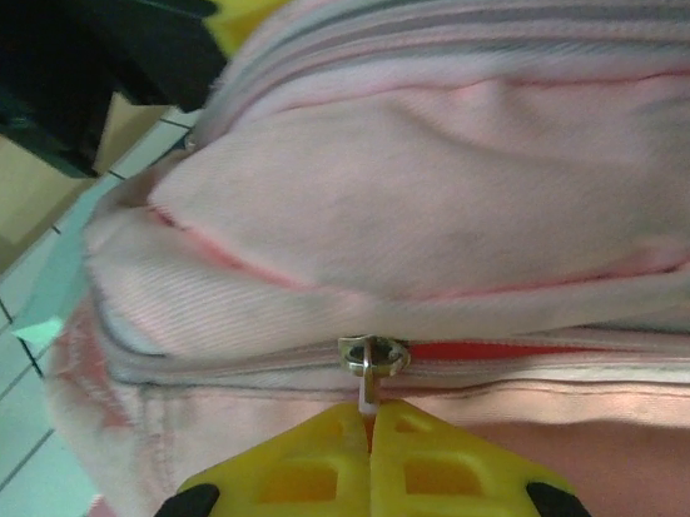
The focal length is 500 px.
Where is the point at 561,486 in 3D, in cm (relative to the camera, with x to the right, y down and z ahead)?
(2.7, 2.9, 6.2)

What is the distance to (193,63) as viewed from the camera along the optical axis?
14.5cm

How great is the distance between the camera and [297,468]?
7.2cm

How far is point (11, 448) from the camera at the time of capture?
16.45 inches

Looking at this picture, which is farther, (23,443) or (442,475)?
(23,443)

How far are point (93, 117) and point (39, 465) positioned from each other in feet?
1.134

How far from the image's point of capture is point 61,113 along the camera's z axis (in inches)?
5.85

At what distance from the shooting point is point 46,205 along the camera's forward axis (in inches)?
27.92

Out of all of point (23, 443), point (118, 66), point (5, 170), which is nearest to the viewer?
point (118, 66)

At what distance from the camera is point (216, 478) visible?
0.218 feet

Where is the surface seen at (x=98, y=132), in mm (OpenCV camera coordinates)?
(-85, -44, 170)

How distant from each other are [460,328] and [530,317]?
0.45 inches

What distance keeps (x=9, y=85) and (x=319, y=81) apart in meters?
0.090

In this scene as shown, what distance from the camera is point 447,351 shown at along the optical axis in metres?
0.095

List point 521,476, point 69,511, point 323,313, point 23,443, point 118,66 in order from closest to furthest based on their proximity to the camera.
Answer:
point 521,476, point 323,313, point 118,66, point 69,511, point 23,443

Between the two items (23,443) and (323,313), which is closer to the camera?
(323,313)

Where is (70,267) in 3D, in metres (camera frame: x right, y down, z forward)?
(-0.281, 0.009, 0.511)

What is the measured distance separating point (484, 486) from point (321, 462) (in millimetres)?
23

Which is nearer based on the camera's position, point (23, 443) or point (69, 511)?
point (69, 511)

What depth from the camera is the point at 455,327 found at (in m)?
0.082

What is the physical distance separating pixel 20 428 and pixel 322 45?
0.469 meters

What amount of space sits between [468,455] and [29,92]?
143 mm

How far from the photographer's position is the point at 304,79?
0.096 meters
